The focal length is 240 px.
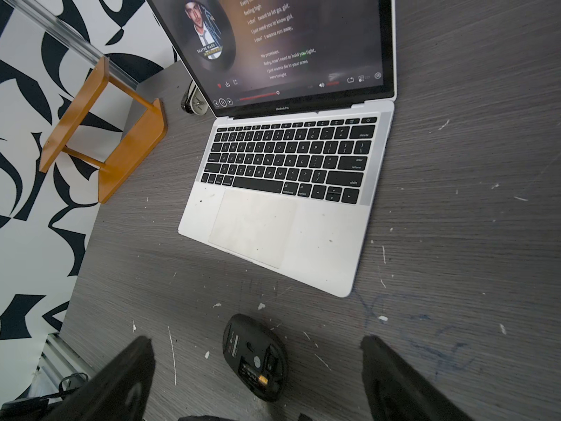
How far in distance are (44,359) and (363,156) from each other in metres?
0.839

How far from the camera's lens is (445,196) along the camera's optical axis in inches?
9.33

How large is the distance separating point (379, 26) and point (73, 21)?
0.770 m

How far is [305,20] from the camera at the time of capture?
0.815 ft

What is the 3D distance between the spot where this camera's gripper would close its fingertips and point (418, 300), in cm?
18.6

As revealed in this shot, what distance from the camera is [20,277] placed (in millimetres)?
520

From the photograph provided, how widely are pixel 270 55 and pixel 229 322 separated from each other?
0.312 metres

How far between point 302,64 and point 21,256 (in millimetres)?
751

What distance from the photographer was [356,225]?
0.262 m

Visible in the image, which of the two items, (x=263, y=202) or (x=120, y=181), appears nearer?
(x=263, y=202)

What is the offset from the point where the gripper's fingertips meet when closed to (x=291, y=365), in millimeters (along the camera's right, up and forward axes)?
(19, -108, 165)

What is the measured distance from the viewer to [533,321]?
0.189 meters

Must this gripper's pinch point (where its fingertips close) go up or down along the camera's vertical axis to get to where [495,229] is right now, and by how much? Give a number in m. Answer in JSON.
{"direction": "up", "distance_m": 0.036}

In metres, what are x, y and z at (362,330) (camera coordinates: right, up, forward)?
(0.079, -0.110, 0.237)

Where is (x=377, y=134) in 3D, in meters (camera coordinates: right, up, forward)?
(0.109, 0.080, 0.279)

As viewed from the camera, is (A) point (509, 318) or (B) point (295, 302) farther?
(B) point (295, 302)

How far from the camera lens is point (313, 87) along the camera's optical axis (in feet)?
1.005

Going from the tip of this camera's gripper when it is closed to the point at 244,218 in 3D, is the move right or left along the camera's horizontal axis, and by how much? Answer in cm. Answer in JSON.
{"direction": "left", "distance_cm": 4.8}

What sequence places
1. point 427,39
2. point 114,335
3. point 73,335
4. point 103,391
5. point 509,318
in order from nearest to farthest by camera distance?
point 103,391
point 509,318
point 427,39
point 114,335
point 73,335

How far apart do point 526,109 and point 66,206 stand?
88.7cm

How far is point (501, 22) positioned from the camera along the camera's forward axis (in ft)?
0.844

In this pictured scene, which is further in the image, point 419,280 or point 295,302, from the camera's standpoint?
point 295,302

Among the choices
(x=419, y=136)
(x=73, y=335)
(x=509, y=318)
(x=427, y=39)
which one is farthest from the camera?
(x=73, y=335)

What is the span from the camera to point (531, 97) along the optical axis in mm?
228

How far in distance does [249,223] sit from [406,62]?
26.9cm

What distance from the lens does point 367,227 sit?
0.262m

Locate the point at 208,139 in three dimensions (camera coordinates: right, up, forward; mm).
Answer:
(-142, 129, 449)
